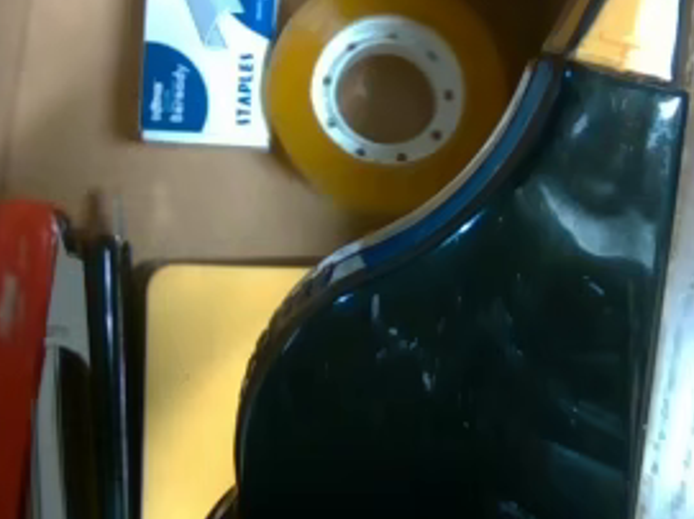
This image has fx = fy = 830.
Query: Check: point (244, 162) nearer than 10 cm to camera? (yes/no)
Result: no
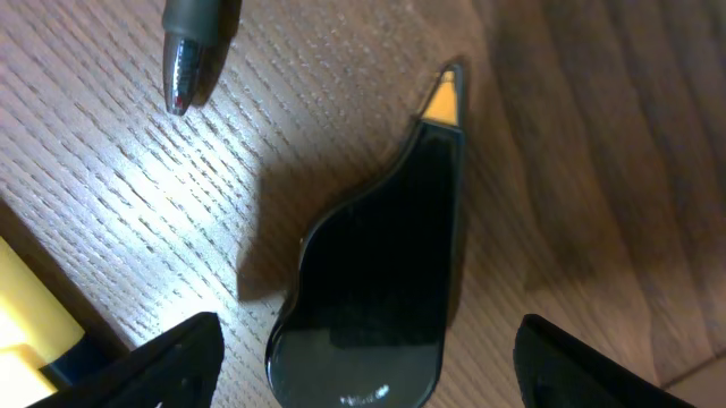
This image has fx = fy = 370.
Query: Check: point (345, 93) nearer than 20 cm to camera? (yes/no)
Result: yes
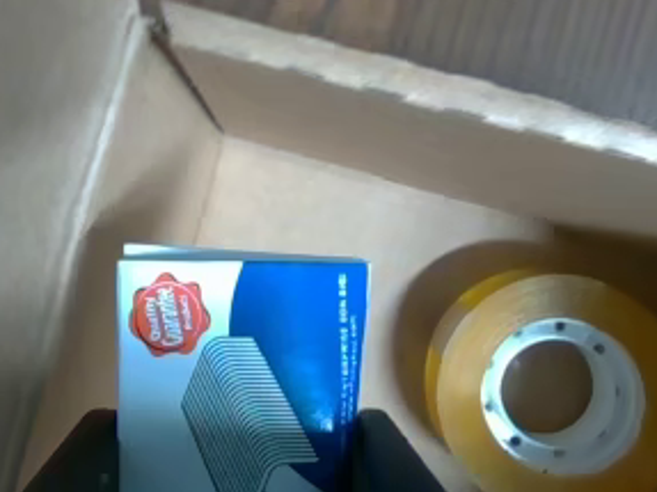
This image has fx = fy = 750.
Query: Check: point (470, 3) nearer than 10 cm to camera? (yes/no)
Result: no
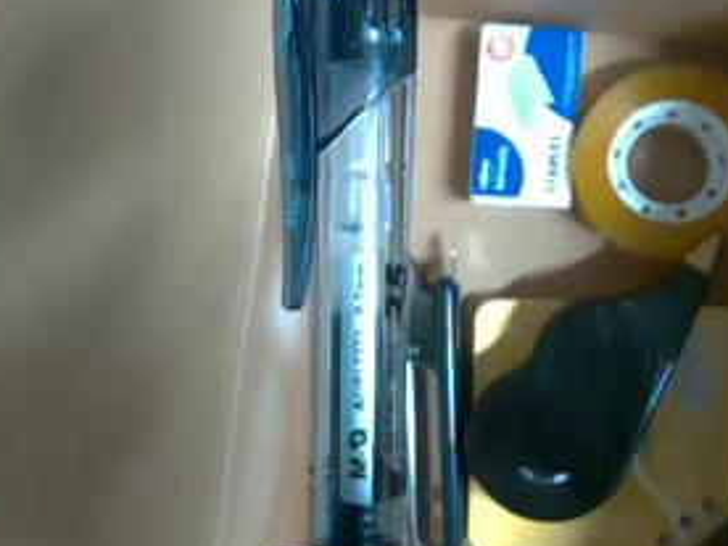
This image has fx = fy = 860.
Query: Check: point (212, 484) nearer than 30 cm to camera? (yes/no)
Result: yes
